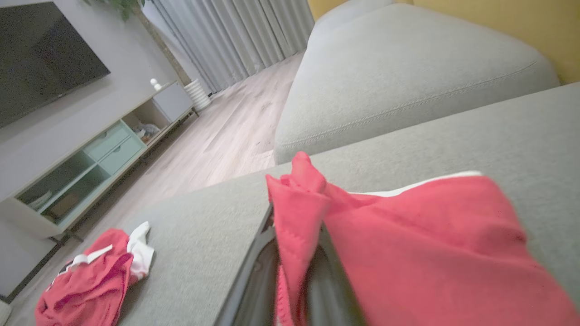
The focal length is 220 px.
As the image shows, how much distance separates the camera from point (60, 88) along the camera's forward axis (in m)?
1.804

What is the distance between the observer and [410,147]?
257 mm

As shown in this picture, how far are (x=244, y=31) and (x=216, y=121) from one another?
172.0 centimetres

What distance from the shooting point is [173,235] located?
34.1 cm

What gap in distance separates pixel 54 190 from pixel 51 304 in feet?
6.661

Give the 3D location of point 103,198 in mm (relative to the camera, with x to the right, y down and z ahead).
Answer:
(-1783, 163, 2089)

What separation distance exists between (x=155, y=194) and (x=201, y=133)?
89.2 centimetres

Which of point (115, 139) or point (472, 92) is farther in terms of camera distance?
point (115, 139)

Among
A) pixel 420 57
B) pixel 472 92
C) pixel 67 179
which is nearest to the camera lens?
pixel 472 92

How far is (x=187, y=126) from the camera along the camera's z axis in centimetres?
278.2

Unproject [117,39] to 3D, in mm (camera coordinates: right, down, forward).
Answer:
(-1967, -1627, 2446)

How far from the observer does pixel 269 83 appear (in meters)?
2.562

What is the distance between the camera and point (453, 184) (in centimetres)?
15.5

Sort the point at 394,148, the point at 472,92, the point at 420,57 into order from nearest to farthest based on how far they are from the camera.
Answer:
the point at 394,148
the point at 472,92
the point at 420,57

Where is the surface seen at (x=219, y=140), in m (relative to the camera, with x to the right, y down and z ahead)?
(-0.579, -0.339, 1.834)

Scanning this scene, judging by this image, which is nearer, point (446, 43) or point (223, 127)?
point (446, 43)

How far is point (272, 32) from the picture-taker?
309.7cm

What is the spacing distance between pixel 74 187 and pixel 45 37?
4.332 feet

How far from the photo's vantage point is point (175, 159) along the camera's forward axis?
6.616ft

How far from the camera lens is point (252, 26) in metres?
3.082

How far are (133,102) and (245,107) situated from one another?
1362 mm

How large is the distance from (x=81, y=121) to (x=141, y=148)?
0.567 meters

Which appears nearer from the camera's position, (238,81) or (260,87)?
(260,87)
